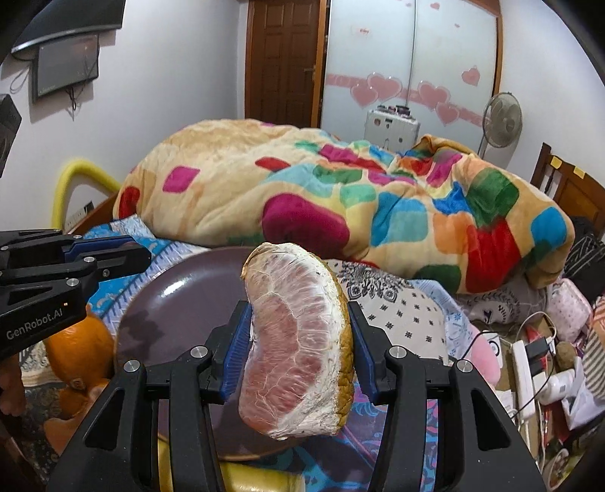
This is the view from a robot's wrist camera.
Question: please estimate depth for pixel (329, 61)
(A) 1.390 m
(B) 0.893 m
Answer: A

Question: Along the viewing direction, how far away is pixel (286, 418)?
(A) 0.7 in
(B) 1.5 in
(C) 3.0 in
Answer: C

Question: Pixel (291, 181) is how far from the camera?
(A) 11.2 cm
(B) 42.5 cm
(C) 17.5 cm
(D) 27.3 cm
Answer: B

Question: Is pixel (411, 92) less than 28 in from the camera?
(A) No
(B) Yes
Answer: A

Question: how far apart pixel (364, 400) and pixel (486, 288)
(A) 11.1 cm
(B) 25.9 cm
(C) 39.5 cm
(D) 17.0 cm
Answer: C

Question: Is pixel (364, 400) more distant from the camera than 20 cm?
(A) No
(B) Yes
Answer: A

